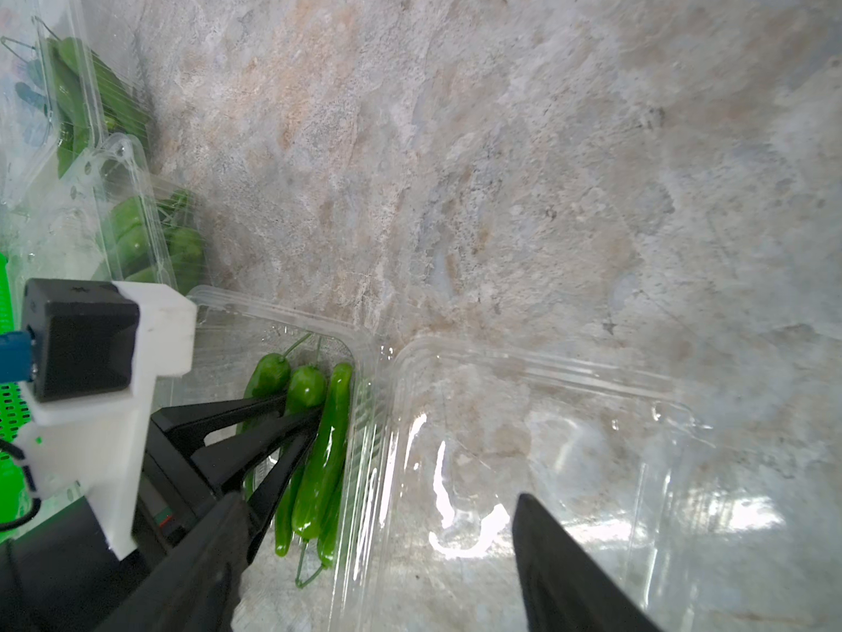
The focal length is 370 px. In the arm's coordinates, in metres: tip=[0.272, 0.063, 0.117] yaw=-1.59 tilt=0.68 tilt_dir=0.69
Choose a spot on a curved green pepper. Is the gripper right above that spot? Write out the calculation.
Curved green pepper: at (323, 470)
Where the gripper would land: (485, 415)
Gap right in the image ≈ -0.087 m
Gap up in the image ≈ -0.036 m
Image right, in the arm's axes = (cos(yaw), sin(yaw)) = (cos(-1.59), sin(-1.59)) = (-0.019, -1.000)
Image up, in the arm's axes = (-sin(yaw), cos(yaw)) = (1.000, -0.019)
Move = gap right × image right + gap up × image up = -0.087 × (-0.019, -1.000) + (-0.036) × (1.000, -0.019) = (-0.034, 0.088) m
Target = tip + move = (0.272, 0.063) + (-0.034, 0.088) = (0.238, 0.151) m
Length of the move = √((-0.034)² + 0.088²) = 0.094 m
Lined up (within 0.02 m)? 0.094 ≥ 0.02, so no
